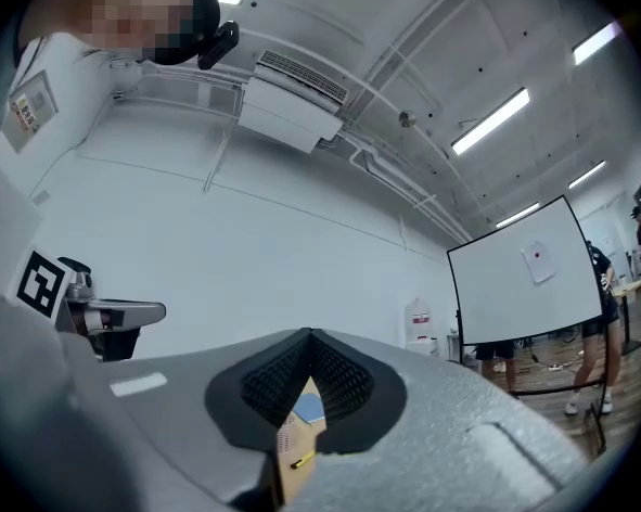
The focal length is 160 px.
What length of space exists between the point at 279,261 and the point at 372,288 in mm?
978

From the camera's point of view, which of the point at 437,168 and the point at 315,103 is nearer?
the point at 315,103

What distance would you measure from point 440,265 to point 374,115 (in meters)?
2.713

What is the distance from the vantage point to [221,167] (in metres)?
1.211

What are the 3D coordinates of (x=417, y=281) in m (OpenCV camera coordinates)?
(1.335, 0.357, 2.090)

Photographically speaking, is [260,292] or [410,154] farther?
[410,154]

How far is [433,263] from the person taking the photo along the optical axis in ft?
8.336

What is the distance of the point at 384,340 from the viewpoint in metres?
1.489

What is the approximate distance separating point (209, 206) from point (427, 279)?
2867mm

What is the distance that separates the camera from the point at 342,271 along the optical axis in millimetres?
1493

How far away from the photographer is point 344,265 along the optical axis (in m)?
1.535

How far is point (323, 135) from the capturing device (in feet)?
4.495

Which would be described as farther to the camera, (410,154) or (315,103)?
(410,154)

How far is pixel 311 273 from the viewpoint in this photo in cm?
133.0

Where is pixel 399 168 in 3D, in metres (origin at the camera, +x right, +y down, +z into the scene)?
(0.962, -1.041, 1.729)

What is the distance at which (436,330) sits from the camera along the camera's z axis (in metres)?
2.028

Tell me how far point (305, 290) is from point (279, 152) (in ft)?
4.959
